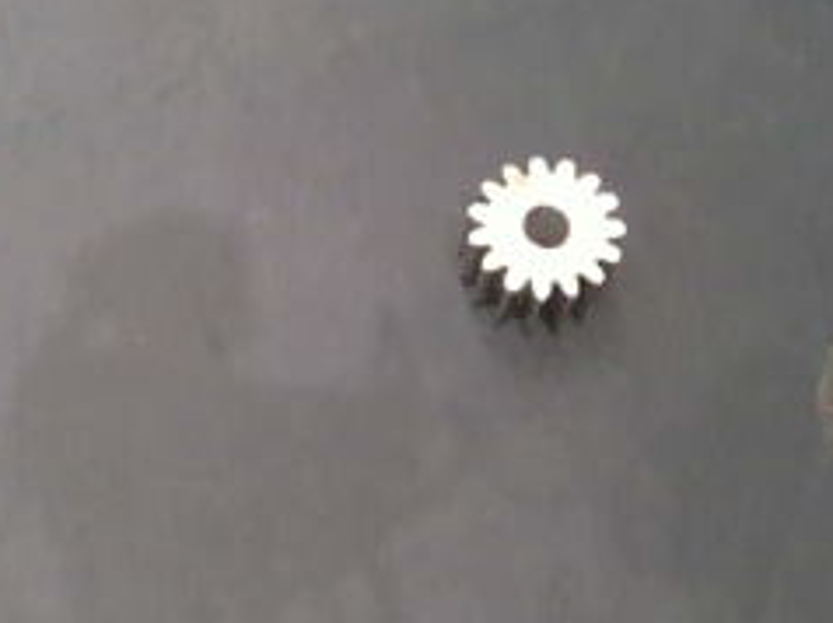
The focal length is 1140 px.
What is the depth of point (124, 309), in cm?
39.7
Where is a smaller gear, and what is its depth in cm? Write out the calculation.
Location: (544, 236)
Edge pixels: (499, 312), (579, 172)
Size in pixels = √((579 - 499)² + (312 - 172)²) = 161 px
Real size ≈ 5.3 cm
Distance = focal length · real size / size in pixels = 1140 · 5.3 / 161 = 37.5 cm
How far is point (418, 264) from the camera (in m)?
0.401
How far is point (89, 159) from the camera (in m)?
0.415
